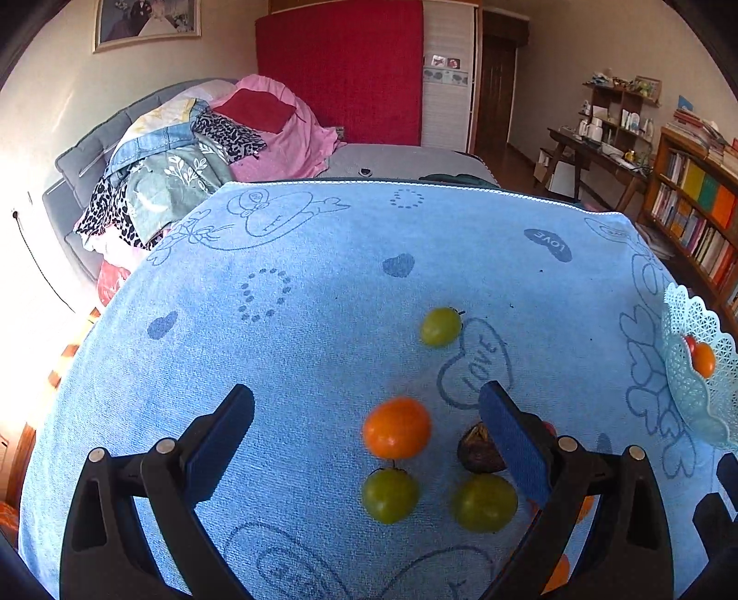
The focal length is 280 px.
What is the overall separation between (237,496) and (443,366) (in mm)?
161

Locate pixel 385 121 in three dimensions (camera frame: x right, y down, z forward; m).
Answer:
(0.197, -1.833, 2.409)

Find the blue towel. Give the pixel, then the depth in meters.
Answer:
(322, 322), 0.220 meters

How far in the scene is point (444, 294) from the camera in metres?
0.245

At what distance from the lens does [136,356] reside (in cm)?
18.7

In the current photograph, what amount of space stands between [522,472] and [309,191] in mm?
425

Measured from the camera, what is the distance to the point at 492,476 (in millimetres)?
115

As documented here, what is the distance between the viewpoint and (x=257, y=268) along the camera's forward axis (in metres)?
0.269

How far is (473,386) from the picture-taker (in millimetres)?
181

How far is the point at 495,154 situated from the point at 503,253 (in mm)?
4149

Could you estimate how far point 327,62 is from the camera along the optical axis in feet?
6.740

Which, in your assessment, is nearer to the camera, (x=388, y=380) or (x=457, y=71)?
(x=388, y=380)

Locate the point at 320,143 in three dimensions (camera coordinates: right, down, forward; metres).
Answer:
(-0.306, -1.078, 1.669)

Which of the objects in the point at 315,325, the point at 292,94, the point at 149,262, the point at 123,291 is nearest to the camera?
the point at 315,325

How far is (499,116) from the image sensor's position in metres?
3.856

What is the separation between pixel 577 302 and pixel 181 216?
91.4cm

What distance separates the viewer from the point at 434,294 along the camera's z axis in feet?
0.800

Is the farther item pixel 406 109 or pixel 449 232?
pixel 406 109
